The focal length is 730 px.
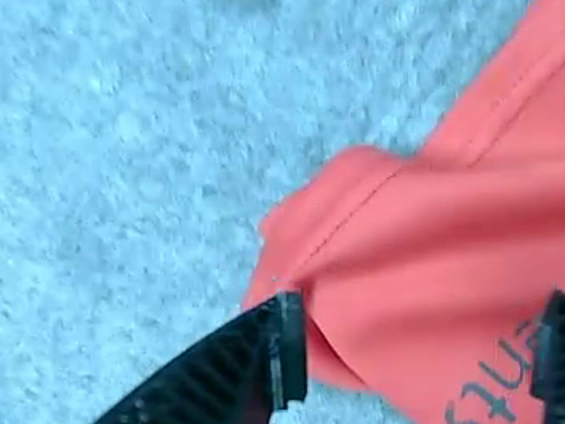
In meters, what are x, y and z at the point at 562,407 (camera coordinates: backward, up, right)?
(-0.100, -0.027, 0.039)

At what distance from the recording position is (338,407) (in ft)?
0.752

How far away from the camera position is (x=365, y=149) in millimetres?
216

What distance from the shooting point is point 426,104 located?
21.8cm

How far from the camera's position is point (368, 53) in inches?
8.64

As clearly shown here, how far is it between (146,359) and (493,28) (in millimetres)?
150

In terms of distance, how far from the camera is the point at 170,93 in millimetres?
231

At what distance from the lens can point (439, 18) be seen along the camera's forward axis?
0.215m

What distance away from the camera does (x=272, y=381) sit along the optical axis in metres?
0.120

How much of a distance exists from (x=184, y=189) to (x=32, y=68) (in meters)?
0.062

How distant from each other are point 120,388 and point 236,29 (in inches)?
4.76

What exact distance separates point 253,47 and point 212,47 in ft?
0.043

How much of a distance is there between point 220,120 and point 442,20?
0.246 feet

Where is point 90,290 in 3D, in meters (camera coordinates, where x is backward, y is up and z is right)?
(-0.241, -0.025, -0.062)

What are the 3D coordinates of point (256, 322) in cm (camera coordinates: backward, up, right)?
(-12.4, -1.9, -0.4)

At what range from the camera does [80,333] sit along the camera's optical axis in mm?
243

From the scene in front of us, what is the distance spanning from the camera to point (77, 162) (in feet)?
0.780

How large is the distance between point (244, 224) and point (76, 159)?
0.191 feet
